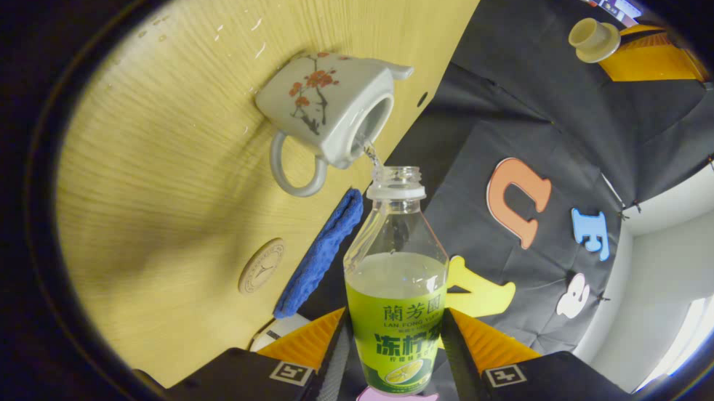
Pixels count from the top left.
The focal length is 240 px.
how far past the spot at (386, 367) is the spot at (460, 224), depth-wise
22.7 inches.

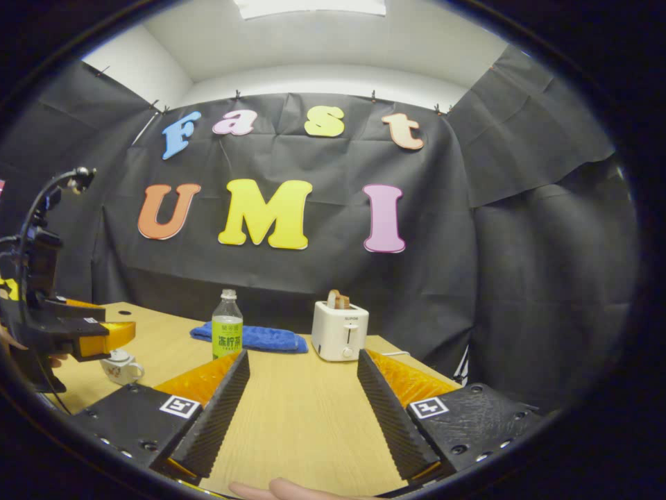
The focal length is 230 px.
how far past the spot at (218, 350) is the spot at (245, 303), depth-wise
16.0 inches.

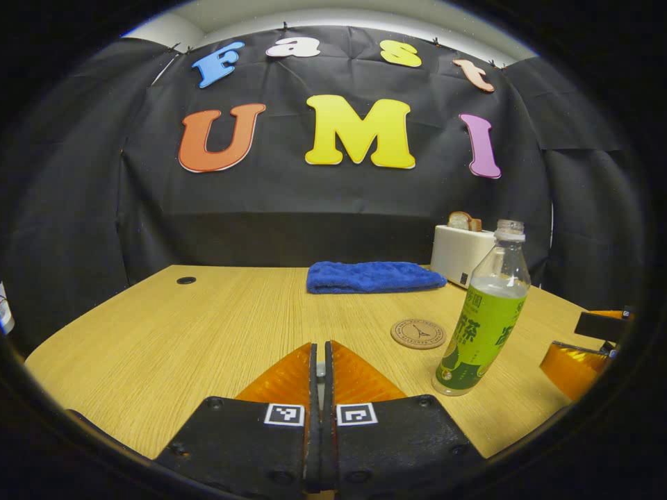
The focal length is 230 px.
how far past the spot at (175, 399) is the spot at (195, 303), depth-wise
9.1 inches.

